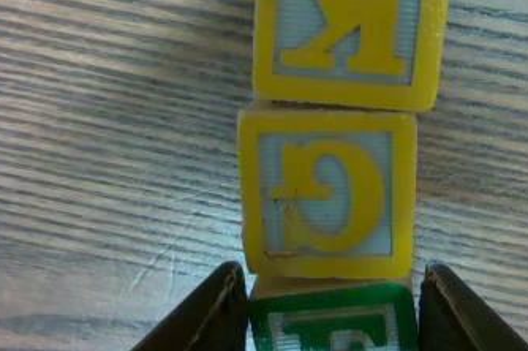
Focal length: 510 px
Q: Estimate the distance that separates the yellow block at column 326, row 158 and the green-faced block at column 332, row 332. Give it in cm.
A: 3.0cm
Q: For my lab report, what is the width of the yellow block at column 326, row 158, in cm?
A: 2.9cm
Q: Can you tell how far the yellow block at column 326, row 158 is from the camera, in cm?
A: 8.5cm
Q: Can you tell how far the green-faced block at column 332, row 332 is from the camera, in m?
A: 0.087m
